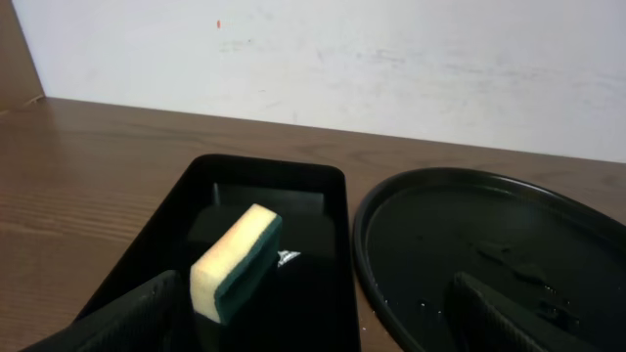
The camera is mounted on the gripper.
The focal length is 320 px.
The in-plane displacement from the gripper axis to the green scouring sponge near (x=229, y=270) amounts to 0.064 metres to the left and 0.096 metres down.
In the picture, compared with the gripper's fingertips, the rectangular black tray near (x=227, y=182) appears higher.
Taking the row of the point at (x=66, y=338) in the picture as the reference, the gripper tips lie above it.
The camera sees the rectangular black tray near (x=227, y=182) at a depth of 0.421 metres.
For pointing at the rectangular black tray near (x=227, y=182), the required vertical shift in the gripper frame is down.
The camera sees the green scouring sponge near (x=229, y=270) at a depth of 0.238 metres.
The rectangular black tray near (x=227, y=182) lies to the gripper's left.
